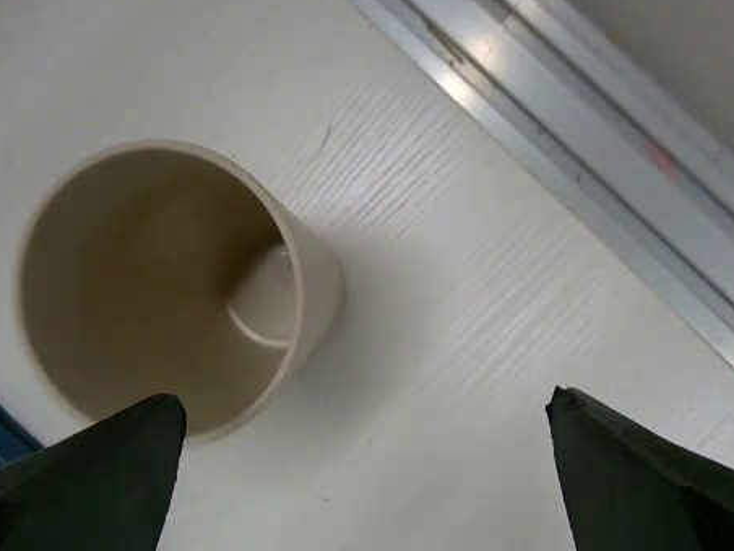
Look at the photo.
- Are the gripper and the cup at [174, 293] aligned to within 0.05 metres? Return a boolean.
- false
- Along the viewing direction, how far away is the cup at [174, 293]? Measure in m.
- about 0.258 metres
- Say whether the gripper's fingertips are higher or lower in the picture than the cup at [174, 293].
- lower
